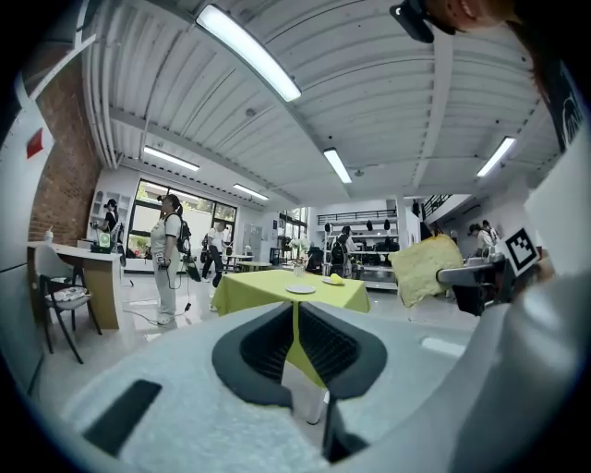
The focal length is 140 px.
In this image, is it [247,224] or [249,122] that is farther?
[247,224]

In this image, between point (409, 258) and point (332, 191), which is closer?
point (409, 258)

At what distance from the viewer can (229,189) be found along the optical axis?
14.190 feet

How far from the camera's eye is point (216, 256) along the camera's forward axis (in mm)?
1947

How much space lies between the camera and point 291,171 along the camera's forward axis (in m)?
3.186

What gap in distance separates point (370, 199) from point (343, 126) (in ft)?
8.447

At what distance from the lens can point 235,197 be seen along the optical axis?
472.0 cm

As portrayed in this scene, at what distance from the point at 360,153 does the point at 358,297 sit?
105.79 inches

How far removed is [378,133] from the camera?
1.755 metres

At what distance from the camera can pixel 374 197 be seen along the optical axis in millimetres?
3670

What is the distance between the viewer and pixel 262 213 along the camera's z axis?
17.369 feet

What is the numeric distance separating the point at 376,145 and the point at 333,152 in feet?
2.955

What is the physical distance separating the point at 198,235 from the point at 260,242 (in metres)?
2.205

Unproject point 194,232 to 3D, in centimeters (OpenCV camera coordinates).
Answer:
(-324.3, -3.9, 395.5)

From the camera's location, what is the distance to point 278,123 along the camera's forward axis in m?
1.815

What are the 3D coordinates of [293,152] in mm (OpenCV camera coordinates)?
(-24, -1589, 2514)

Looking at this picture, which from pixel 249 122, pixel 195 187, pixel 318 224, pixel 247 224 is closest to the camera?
pixel 249 122

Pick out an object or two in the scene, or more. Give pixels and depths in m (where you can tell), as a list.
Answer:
- bread (425, 267)
- green table (268, 290): 0.648 m
